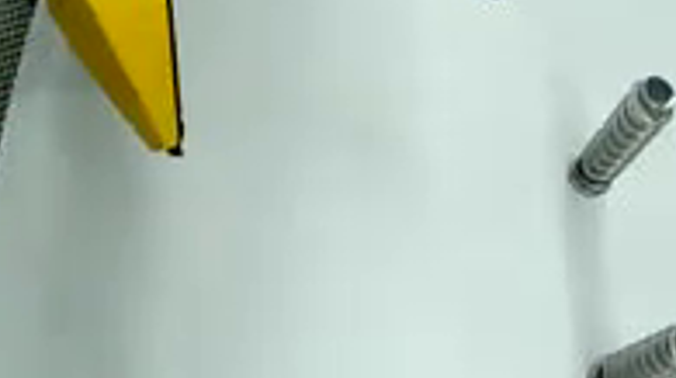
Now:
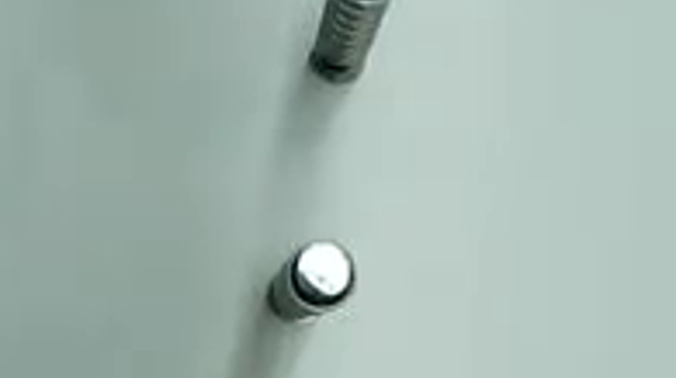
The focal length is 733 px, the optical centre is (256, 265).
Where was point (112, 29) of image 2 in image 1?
[395, 167]
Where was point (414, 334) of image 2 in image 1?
out of view
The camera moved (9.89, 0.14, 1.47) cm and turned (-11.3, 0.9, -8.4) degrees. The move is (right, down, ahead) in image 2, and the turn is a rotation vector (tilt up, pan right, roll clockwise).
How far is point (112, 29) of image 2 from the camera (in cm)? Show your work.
In image 1: (395, 167)
Lens distortion: too large to triangulate
Depth by eye ≈ 22.5 cm
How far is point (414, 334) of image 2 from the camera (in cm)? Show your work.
In image 1: out of view, so can't triangulate
Depth by eye ≈ 21.5 cm
